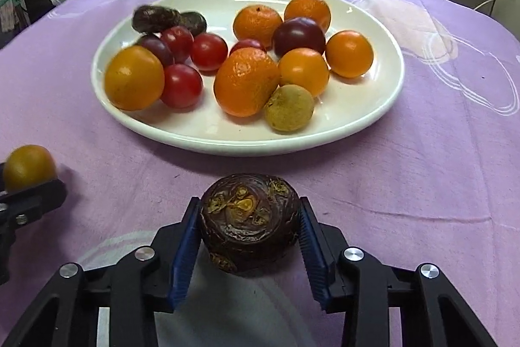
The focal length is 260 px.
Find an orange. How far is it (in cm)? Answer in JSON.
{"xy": [247, 78], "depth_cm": 14.8}
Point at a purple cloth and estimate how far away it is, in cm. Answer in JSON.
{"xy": [471, 179], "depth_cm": 14.3}
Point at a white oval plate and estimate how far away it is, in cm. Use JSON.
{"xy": [350, 105], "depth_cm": 17.6}
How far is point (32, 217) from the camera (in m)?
0.097
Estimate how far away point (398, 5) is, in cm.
31.1
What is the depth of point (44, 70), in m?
0.232
